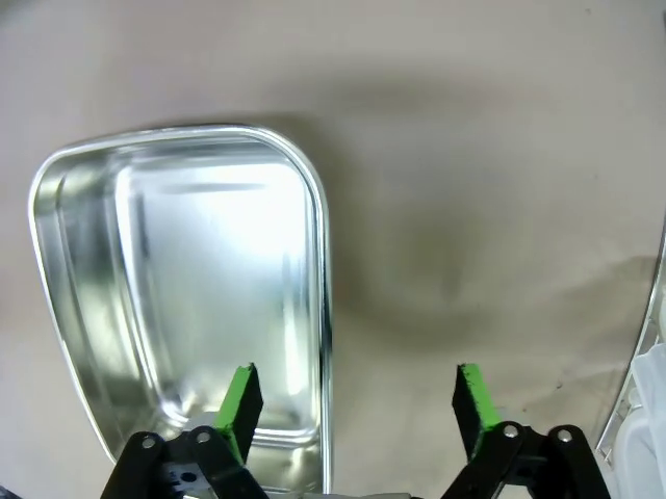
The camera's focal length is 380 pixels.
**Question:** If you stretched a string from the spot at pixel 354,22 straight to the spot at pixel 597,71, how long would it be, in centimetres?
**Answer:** about 11.2cm

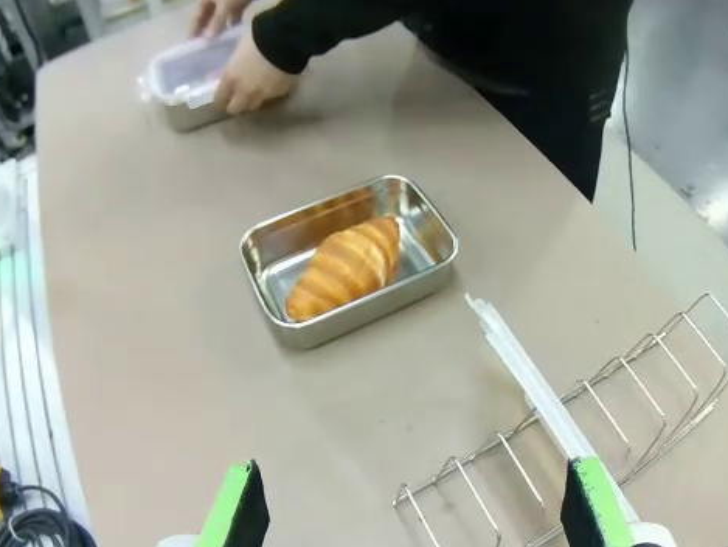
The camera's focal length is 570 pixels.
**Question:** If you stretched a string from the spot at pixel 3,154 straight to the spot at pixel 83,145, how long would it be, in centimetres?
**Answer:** about 176.4cm

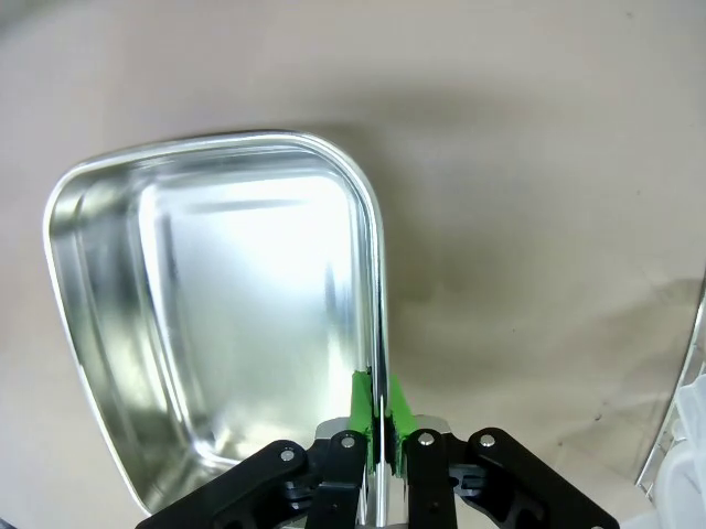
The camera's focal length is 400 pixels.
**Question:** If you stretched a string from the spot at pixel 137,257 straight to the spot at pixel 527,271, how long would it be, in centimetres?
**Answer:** about 17.9cm

